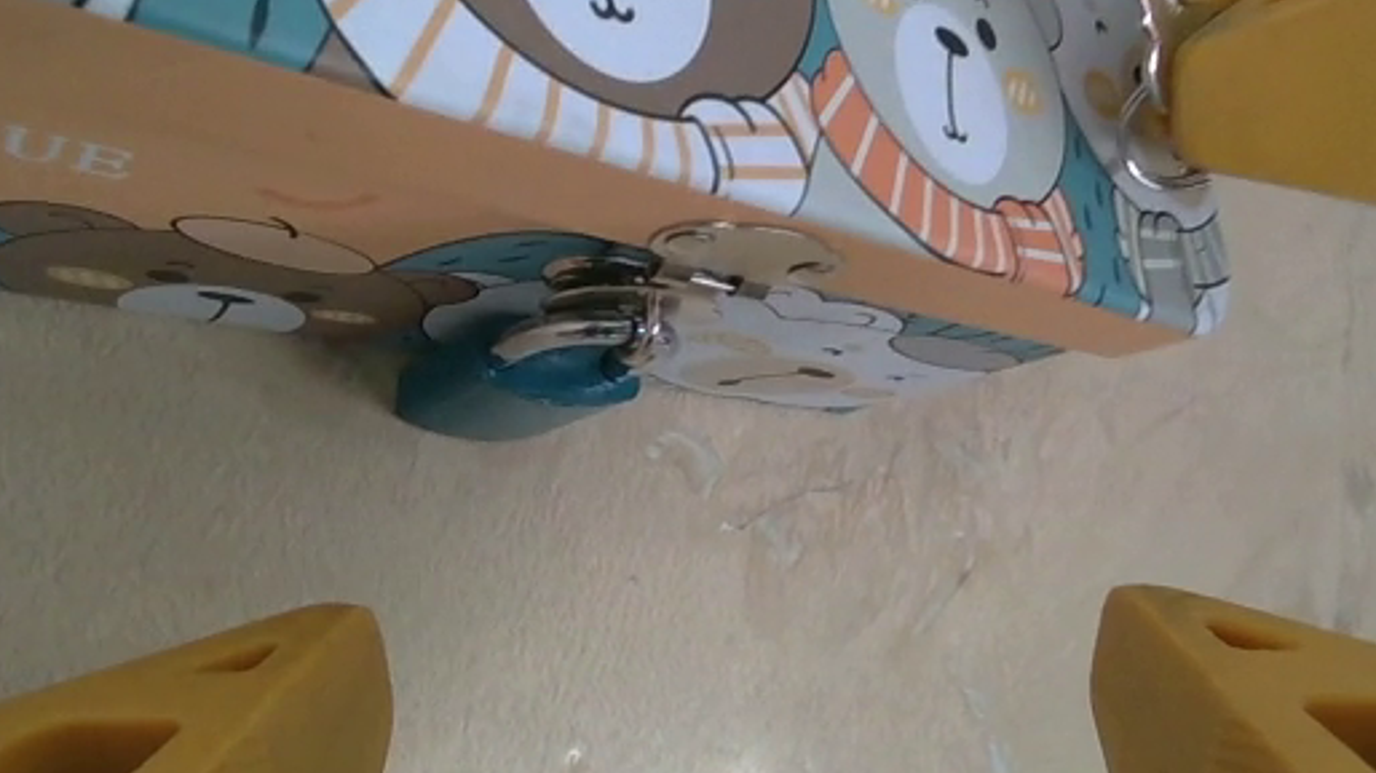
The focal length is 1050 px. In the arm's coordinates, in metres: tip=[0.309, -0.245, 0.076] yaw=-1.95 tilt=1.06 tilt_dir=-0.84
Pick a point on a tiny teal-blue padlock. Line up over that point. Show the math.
Tiny teal-blue padlock: at (499, 375)
Going straight down, the gripper lands at: (441, 668)
Gap right in the picture ≈ -0.010 m (measured parallel to the ground, though from here the point appears right of the landing spot)
Gap up in the picture ≈ 0.030 m
Picture right, in the arm's axes = (cos(yaw), sin(yaw)) = (cos(-1.95), sin(-1.95)) = (-0.370, -0.929)
Picture up, in the arm's axes = (-sin(yaw), cos(yaw)) = (0.929, -0.370)
Move = gap right × picture right + gap up × picture up = -0.010 × (-0.370, -0.929) + 0.030 × (0.929, -0.370) = (0.032, -0.002) m
Goal = tip + move = (0.309, -0.245) + (0.032, -0.002) = (0.341, -0.247) m
Distance to move = √(0.032² + (-0.002)²) = 0.032 m
Lined up already (within 0.02 m)? 0.032 ≥ 0.02, so no
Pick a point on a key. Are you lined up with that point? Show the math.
Key: at (1152, 20)
Going straight down, the gripper lands at: (441, 668)
Gap right in the picture ≈ 0.046 m
Gap up in the picture ≈ 0.074 m
Picture right, in the arm's axes = (cos(yaw), sin(yaw)) = (cos(-1.95), sin(-1.95)) = (-0.370, -0.929)
Picture up, in the arm's axes = (-sin(yaw), cos(yaw)) = (0.929, -0.370)
Move = gap right × picture right + gap up × picture up = 0.046 × (-0.370, -0.929) + 0.074 × (0.929, -0.370) = (0.052, -0.070) m
Goal = tip + move = (0.309, -0.245) + (0.052, -0.070) = (0.361, -0.315) m
Distance to move = √(0.052² + (-0.070)²) = 0.087 m
Lined up (within 0.02 m)? 0.087 ≥ 0.02, so no
